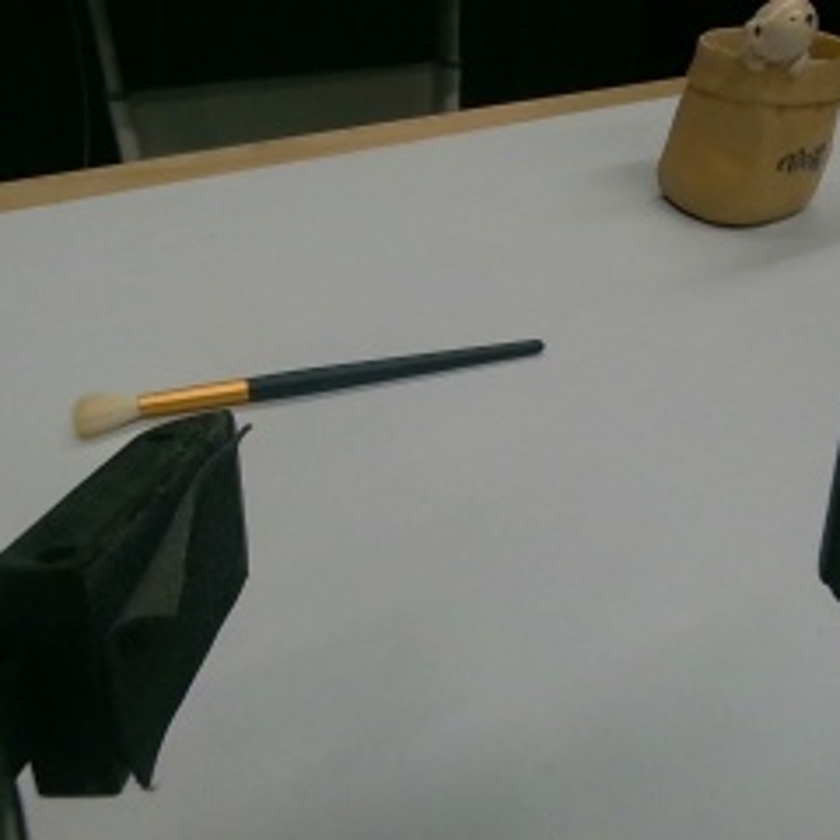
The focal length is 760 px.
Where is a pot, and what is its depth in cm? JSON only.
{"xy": [754, 138], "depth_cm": 35.6}
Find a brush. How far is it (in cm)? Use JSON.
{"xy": [313, 379], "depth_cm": 26.7}
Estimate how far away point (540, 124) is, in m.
0.51
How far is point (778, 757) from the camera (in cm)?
16.7
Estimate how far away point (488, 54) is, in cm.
178.0
